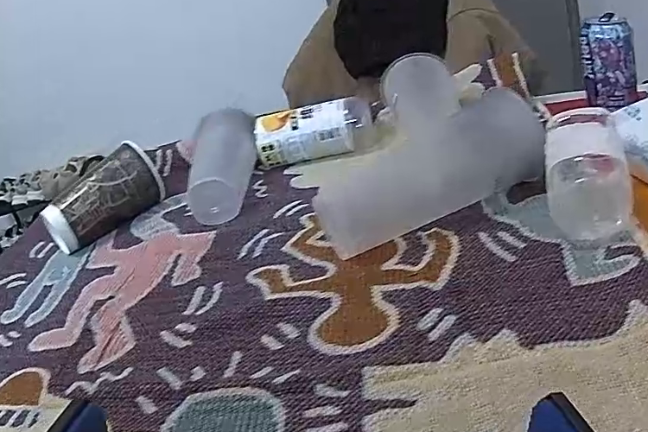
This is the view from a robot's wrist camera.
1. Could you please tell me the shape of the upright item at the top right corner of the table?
Cylindrical
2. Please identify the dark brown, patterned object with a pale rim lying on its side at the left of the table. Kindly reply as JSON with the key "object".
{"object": "paper cup"}
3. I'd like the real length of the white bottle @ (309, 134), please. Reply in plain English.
Lengthwise, the white bottle @ (309, 134) comes in at around 0.141 meters.
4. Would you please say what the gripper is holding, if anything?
Nothing
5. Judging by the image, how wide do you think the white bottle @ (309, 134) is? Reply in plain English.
The physical width of the white bottle @ (309, 134) comes out to 0.065 meters.
